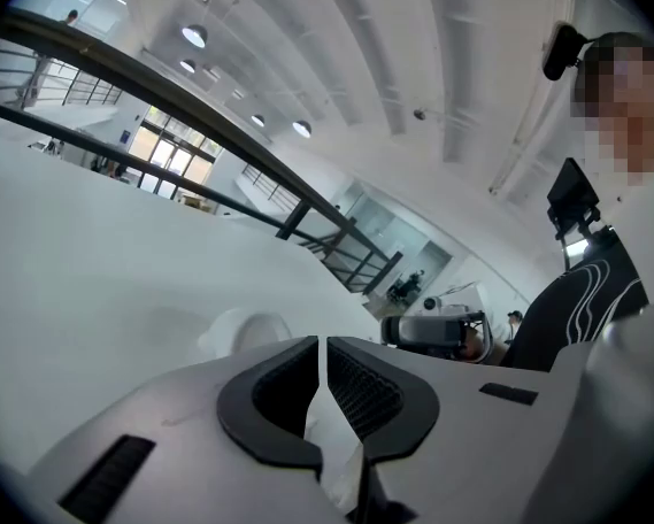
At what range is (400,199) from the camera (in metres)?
4.091

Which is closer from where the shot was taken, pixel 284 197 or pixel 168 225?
pixel 168 225

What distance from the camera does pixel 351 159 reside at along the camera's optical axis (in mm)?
4854

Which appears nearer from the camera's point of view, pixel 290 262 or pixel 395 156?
pixel 290 262

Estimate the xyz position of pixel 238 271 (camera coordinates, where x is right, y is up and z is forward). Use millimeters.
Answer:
(-210, -25, 385)

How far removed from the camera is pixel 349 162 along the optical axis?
15.934 feet

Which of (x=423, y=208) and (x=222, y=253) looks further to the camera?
(x=423, y=208)

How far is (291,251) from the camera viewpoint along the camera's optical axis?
31.29 inches

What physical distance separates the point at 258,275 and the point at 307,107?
7155 mm

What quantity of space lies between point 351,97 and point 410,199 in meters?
3.345

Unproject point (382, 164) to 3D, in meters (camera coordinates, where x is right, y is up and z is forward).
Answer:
(1.571, 2.720, 4.375)

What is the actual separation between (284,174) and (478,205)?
14.865 ft

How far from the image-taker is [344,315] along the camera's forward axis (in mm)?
592

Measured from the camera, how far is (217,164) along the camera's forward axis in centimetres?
616.1

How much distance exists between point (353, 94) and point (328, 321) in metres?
5.622

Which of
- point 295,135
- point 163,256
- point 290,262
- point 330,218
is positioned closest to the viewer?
point 163,256

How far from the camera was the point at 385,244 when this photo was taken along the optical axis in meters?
6.195

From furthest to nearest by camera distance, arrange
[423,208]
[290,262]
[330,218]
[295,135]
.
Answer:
[295,135], [423,208], [330,218], [290,262]

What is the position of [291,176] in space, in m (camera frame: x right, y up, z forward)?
(-0.161, 0.389, 0.726)

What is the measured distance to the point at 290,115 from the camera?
18.546ft

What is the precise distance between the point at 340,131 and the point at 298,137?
1.930 metres

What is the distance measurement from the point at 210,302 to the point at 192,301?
0.104 feet

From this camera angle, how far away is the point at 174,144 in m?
4.461
